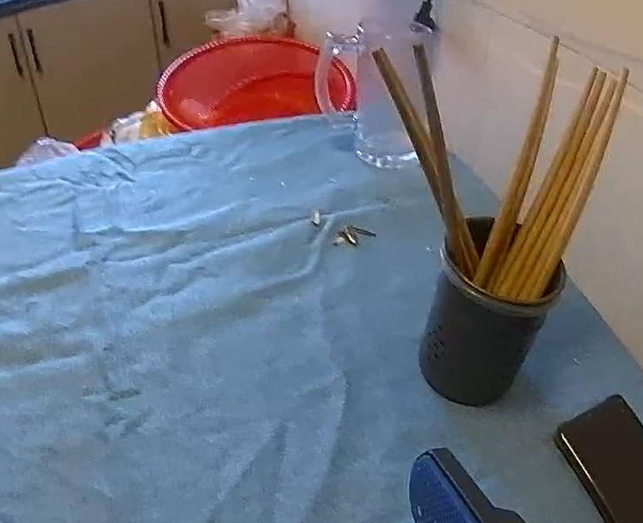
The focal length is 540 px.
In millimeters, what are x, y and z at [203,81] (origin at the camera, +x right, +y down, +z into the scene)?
(-214, -350, 978)

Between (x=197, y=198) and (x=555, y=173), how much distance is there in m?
0.34

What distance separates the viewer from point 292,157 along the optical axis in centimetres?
58.5

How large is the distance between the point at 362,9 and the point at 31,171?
2.286 feet

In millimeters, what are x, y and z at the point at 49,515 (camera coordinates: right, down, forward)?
(-154, 150, 260)

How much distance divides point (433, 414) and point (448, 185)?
0.15m

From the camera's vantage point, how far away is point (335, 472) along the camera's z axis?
0.31 meters

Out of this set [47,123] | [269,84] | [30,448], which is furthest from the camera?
[47,123]

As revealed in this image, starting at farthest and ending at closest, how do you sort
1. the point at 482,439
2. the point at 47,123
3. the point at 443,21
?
the point at 47,123 > the point at 443,21 > the point at 482,439

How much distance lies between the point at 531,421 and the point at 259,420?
0.19 metres

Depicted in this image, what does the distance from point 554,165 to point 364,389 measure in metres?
0.20

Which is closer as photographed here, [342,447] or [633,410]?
[342,447]

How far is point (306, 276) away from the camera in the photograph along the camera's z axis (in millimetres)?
438

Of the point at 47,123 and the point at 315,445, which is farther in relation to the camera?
the point at 47,123

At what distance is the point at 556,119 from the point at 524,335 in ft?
1.25

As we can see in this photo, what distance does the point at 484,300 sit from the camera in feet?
0.96

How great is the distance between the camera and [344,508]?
0.29 meters

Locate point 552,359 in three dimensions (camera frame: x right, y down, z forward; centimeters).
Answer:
(18.3, 7.1, 38.8)

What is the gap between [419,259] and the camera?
0.47m

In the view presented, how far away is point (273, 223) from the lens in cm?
48.8

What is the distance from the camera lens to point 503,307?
0.956 feet

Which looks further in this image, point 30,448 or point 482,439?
point 482,439

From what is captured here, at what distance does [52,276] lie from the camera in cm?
41.8
